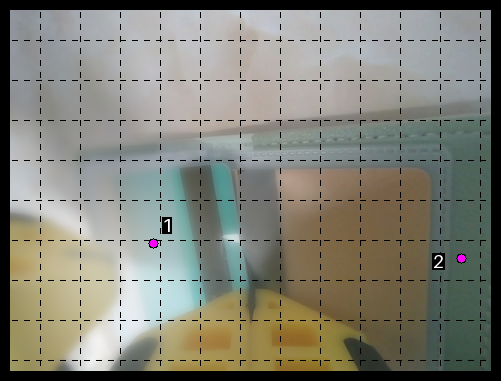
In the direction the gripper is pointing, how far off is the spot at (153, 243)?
3.2cm ahead.
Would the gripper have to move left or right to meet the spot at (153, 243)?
The spot at (153, 243)? left.
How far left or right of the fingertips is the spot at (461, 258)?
Just about 4.5cm right.
